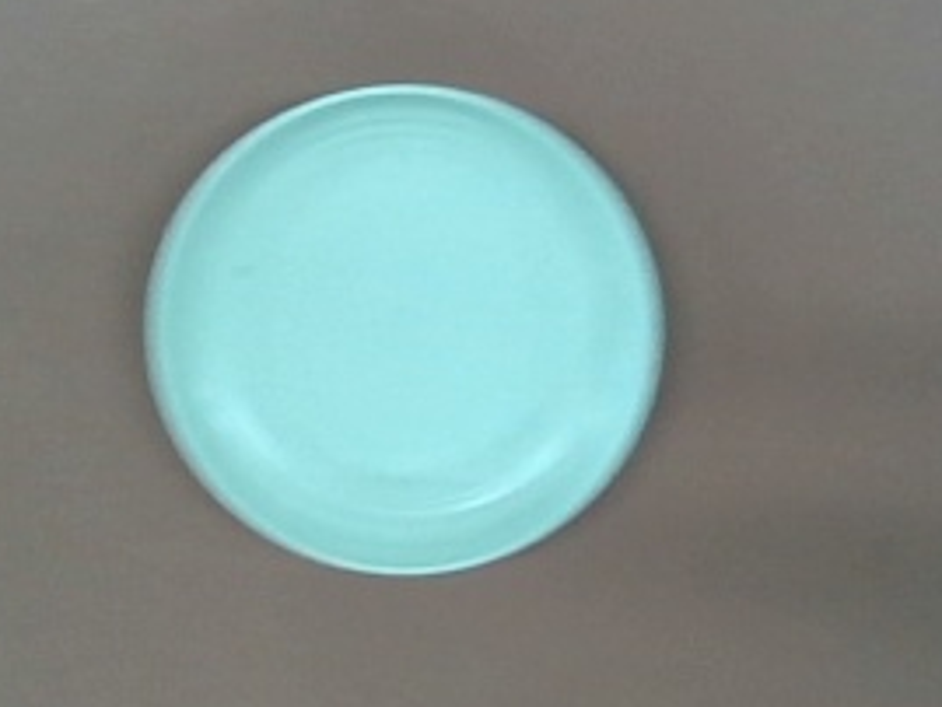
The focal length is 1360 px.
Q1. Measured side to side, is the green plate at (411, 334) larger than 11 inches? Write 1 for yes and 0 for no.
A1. 0

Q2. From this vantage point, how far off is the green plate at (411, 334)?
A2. Roughly 55.4 centimetres.

